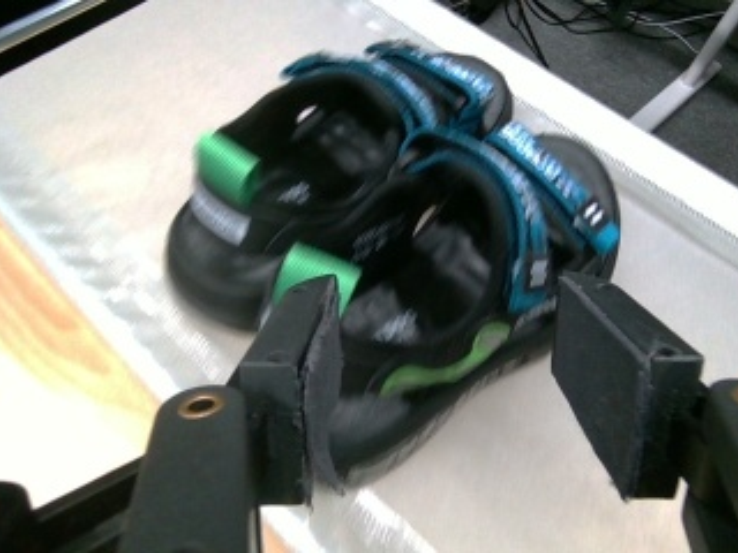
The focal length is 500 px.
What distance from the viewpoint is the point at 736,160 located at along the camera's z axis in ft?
4.170

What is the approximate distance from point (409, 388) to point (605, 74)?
155.7 centimetres

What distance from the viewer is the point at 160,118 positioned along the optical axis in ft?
0.913

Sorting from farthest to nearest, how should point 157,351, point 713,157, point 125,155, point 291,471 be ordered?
point 713,157 → point 125,155 → point 157,351 → point 291,471

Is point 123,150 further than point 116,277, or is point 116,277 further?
point 123,150

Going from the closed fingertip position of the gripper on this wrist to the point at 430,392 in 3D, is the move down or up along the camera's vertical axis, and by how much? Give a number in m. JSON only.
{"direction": "down", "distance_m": 0.036}

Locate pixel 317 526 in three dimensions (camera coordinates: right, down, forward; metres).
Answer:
(-0.018, 0.090, 0.180)

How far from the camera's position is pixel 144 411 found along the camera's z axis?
39.0cm

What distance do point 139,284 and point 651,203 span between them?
0.826 feet

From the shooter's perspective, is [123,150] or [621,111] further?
[621,111]

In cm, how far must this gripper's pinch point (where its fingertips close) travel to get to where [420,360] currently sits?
6.9

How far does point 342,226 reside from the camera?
195mm

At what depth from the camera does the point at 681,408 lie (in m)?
0.068

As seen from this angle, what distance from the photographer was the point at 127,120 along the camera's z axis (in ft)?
0.909

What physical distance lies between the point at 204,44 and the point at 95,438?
0.288 metres

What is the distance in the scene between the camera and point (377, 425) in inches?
7.30

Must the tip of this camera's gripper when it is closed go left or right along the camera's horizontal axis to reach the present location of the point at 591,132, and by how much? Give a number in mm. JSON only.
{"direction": "right", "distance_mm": 105}

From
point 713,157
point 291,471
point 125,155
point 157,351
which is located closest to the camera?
point 291,471

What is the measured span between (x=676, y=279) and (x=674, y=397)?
19.3cm

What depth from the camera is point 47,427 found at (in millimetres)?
387

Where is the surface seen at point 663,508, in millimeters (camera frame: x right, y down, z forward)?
(112, 89, 182)

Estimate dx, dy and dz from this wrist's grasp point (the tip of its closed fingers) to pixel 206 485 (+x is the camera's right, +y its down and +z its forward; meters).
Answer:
(-0.035, 0.014, -0.057)

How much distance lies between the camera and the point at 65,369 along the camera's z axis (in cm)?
40.7

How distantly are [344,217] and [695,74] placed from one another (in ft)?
5.173

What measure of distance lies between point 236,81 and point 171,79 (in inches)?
1.42

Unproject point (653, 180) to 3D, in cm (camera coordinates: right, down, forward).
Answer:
(14.9, -5.0, 25.1)
